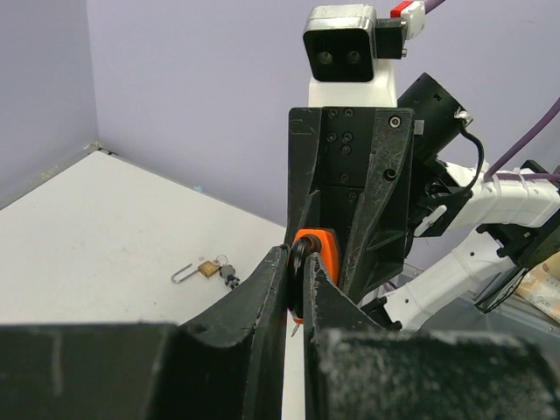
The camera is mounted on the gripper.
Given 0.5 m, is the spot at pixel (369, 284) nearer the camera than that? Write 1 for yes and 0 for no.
1
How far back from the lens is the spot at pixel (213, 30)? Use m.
0.748 m
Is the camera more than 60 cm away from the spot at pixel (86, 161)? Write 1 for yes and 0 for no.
1
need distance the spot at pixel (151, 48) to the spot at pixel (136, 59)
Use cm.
5.1 cm
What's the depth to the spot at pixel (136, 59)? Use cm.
84.3 cm
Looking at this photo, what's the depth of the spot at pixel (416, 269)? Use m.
0.893 m
